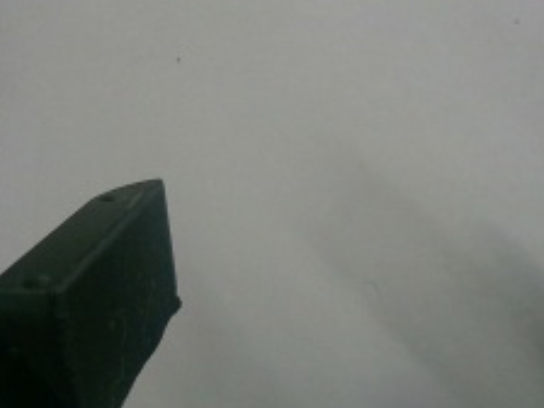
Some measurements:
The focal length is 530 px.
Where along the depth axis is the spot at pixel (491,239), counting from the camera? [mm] approx. 126 millimetres
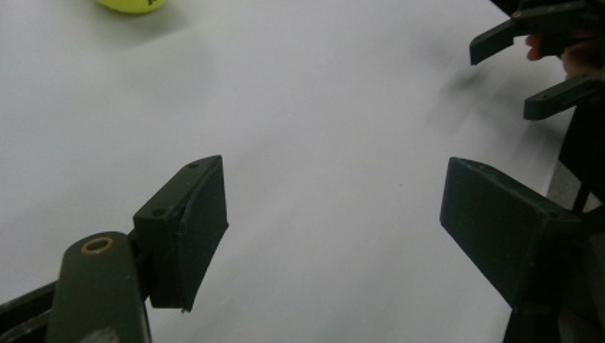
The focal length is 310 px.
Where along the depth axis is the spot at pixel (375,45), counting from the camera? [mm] approx. 295 millimetres
